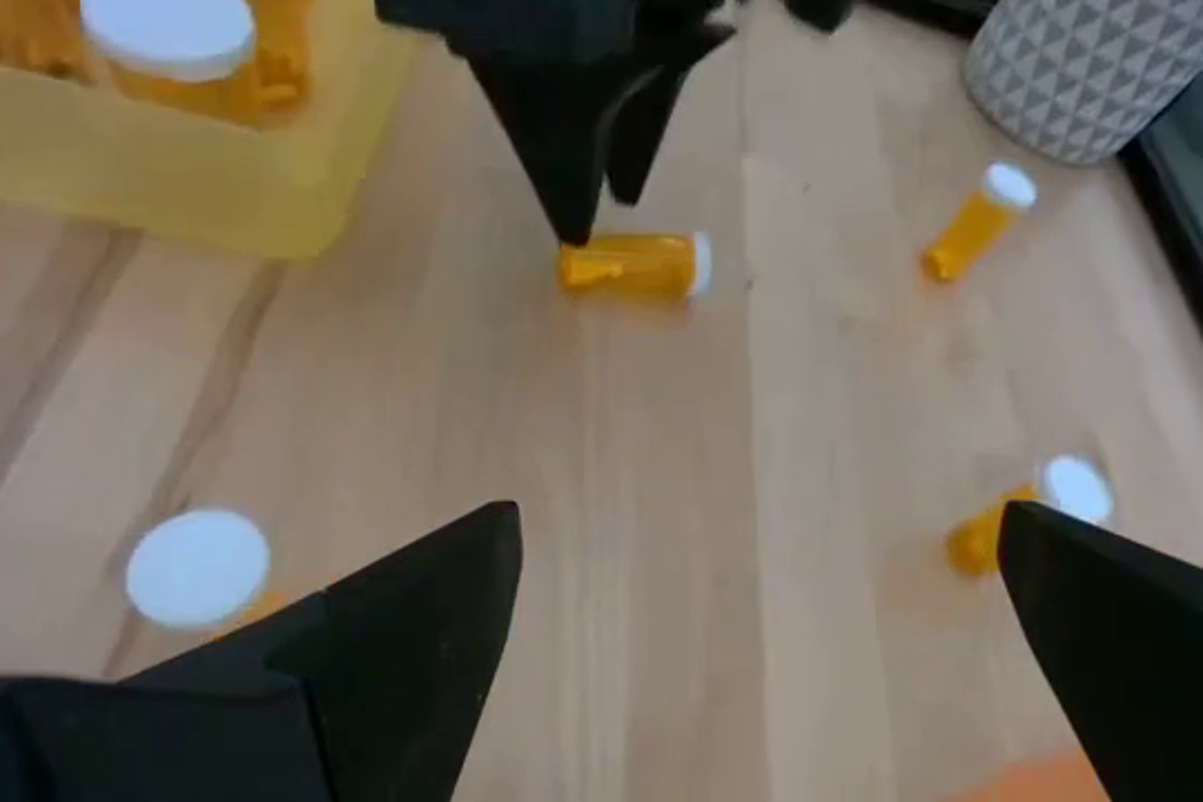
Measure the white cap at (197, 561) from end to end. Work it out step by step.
Real span ≈ 2.6 cm
Opposite edges: (197, 511), (197, 627)
Apparent span = 627 − 511 = 116 px
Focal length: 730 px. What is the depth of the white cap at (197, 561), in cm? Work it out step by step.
Distance = focal length × real span / apparent span = 730 × 2.6 / 116 = 16.4 cm
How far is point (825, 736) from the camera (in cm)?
24.0
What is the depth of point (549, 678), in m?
0.223
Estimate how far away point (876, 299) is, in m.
0.360
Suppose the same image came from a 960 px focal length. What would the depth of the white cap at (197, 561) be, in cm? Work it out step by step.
Distance = focal length × real span / apparent span = 960 × 2.6 / 116 = 21.5 cm
